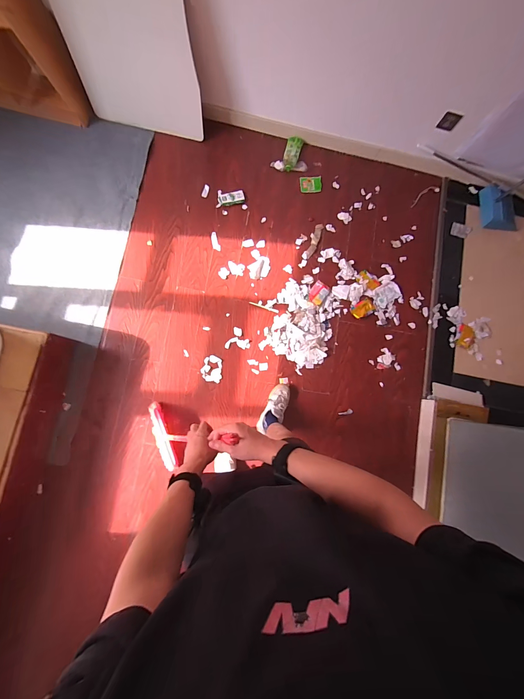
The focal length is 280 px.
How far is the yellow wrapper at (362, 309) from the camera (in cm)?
156.3
